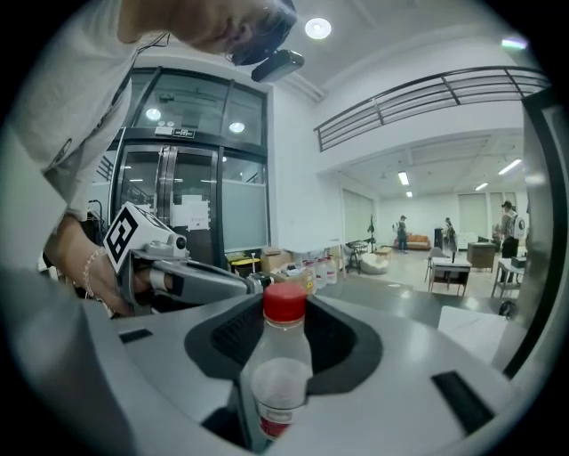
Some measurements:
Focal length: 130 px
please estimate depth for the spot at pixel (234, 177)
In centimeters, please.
Roughly 228.4 centimeters.
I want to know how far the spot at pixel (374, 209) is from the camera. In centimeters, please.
About 600.3 centimeters from the camera.
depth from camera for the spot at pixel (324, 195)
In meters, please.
I'd say 3.297 meters.
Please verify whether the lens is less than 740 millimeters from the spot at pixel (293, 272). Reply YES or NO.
NO
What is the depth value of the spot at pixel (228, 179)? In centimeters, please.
It's about 220.3 centimeters away.
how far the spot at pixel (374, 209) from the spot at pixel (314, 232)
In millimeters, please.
Around 4913 millimeters.
